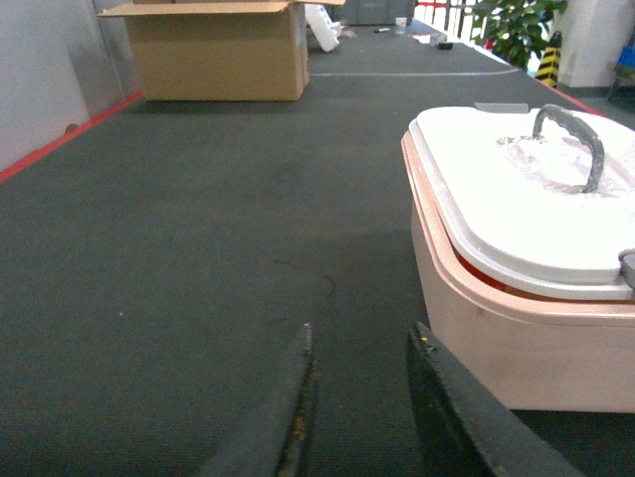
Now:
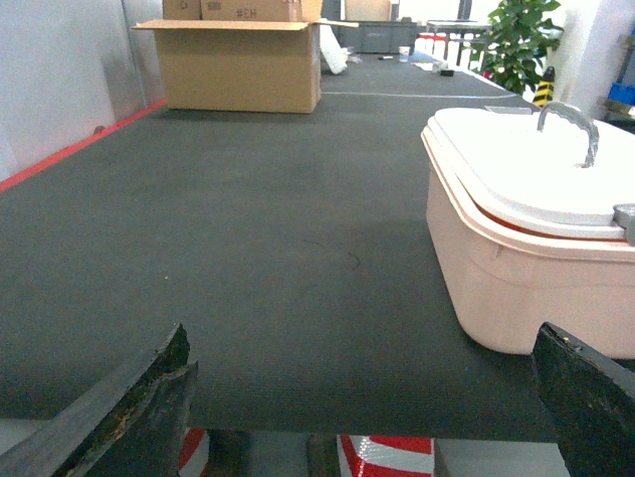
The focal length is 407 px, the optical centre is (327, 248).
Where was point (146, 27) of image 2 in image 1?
[113, 14]
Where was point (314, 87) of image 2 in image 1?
[300, 71]
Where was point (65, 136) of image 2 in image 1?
[31, 139]
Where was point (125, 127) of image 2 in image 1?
[98, 124]
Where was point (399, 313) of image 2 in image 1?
[375, 354]
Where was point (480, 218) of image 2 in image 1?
[459, 271]
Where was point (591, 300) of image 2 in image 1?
[591, 361]
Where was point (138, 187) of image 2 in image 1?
[103, 199]
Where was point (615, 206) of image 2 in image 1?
[622, 255]
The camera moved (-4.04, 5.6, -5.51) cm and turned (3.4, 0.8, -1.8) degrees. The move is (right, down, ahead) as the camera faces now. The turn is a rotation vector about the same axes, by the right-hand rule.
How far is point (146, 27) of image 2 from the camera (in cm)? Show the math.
Match in image 1: (113, 14)
Lens distortion: small
Without the rotation = (113, 14) rotated by (-3.4, -0.8, 1.8) degrees = (120, 37)
Shift in x = 120 - 146 = -26 px
Pixels from centre = 120 - 327 = -207 px
Depth = (focal length × move right - pixels from centre × move ahead) / shift = (407 × (-4.04) - (-207) × (-5.51)) / (-26) = (-1644.28 - 1140.57) / (-26) = -2784.85 / (-26) = 107.1 cm
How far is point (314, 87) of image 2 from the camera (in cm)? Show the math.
Match in image 1: (300, 71)
Lens distortion: small
Without the rotation = (300, 71) rotated by (-3.4, -0.8, 1.8) degrees = (300, 98)
Shift in x = 300 - 314 = -14 px
Pixels from centre = 300 - 327 = -27 px
Depth = (focal length × move right - pixels from centre × move ahead) / shift = (407 × (-4.04) - (-27) × (-5.51)) / (-14) = (-1644.28 - 148.77) / (-14) = -1793.05 / (-14) = 128.1 cm
